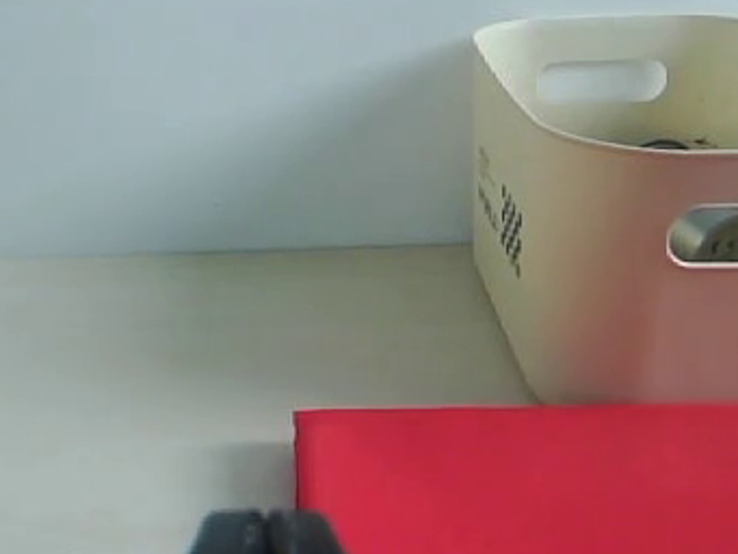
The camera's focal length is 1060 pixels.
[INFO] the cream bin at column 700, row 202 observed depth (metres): 0.396
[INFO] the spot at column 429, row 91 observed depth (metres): 0.609
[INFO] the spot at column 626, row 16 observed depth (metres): 0.601
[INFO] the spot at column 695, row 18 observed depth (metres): 0.605
